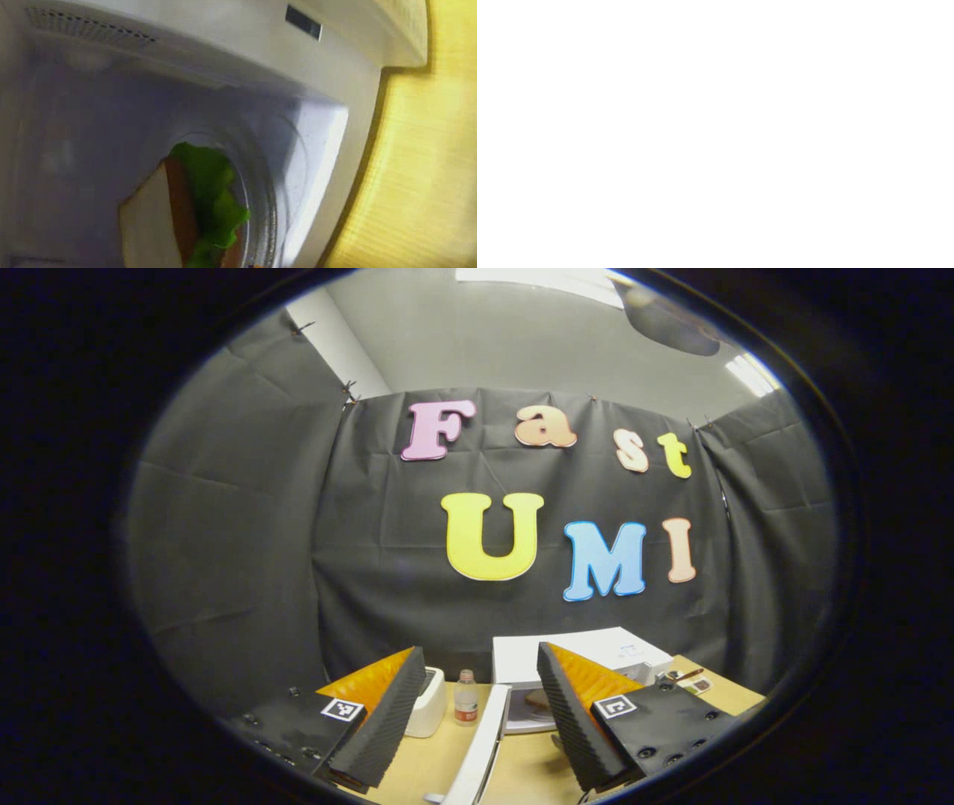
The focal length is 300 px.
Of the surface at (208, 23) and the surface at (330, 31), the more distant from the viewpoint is the surface at (330, 31).
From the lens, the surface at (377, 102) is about eighteen centimetres away.
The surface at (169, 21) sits nine centimetres from the camera.
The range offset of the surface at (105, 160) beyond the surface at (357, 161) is fifteen centimetres.
